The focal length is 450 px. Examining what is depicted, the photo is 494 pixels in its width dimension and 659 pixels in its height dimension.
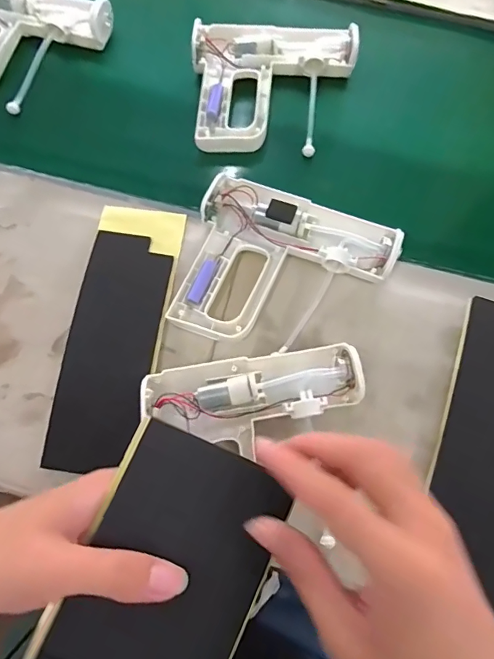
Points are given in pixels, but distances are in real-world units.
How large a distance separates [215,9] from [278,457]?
2.328ft

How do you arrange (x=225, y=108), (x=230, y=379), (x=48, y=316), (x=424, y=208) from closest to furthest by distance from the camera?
(x=230, y=379)
(x=48, y=316)
(x=225, y=108)
(x=424, y=208)

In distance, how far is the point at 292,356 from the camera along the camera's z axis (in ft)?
1.511

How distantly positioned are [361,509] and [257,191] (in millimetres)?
392

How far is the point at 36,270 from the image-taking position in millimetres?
509

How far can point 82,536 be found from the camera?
0.740 feet

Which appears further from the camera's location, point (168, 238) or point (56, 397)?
point (168, 238)

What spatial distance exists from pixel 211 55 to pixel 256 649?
70.7cm

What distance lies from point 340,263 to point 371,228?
0.060 metres

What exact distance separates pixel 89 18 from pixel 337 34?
326 mm

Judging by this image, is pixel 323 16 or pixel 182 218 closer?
pixel 182 218

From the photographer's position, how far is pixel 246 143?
1.842ft

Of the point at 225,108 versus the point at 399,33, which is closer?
the point at 225,108

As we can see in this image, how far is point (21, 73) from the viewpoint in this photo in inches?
23.35

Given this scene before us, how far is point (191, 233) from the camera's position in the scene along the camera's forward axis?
20.55 inches

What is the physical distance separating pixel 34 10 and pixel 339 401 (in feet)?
2.142

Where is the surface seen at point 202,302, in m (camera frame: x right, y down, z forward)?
(-0.047, -0.028, 0.475)

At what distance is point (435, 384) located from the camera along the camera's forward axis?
468 millimetres

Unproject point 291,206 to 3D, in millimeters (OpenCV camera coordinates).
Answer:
(48, -134, 488)

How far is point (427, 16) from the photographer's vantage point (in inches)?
25.85

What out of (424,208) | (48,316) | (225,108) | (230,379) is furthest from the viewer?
(424,208)

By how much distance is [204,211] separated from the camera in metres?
0.492

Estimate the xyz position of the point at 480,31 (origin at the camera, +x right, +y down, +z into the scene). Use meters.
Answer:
(0.338, -0.432, 0.651)
